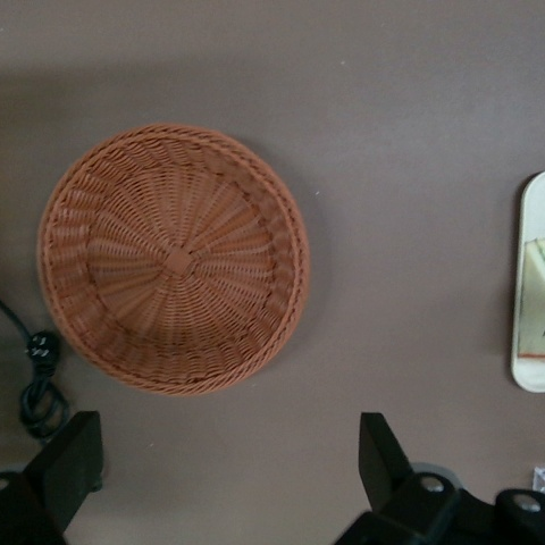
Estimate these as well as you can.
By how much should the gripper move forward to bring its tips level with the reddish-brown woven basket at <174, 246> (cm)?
35.2cm
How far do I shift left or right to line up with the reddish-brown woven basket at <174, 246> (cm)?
9.2cm to the left
